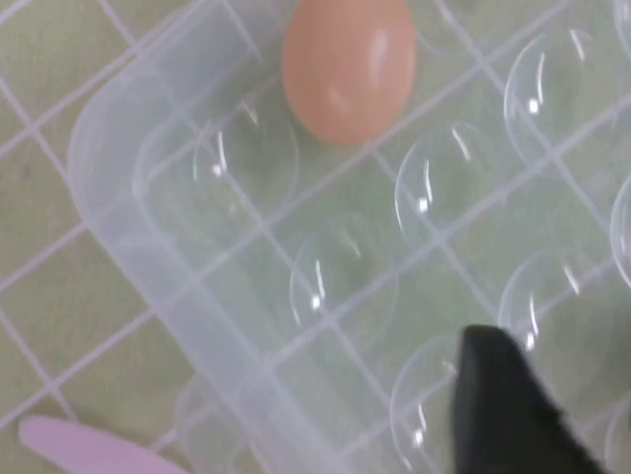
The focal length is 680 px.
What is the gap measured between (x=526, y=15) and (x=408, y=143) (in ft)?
0.198

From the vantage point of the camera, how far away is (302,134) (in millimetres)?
247

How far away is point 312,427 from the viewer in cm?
24.3

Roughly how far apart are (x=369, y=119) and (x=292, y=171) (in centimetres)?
4.0

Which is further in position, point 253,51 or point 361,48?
point 253,51

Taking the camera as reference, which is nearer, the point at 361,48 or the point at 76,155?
the point at 361,48

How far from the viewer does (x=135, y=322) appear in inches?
9.90

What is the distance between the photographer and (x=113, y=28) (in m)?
0.256

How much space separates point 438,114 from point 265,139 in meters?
0.063

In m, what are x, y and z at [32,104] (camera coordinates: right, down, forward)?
(-0.106, -0.050, 0.259)

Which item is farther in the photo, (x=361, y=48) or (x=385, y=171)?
(x=385, y=171)

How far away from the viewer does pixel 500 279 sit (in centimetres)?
23.7

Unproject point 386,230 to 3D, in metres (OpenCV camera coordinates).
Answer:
(0.025, -0.002, 0.242)

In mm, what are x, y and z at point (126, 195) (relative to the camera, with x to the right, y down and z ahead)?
(-70, -15, 253)

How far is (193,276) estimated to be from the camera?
0.250 meters

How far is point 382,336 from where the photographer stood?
241 millimetres

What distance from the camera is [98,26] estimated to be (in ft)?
0.843

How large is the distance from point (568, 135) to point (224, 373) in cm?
14.8

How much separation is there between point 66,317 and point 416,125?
14.6 cm

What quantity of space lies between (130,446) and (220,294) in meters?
0.063

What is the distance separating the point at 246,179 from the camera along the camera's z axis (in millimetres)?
248
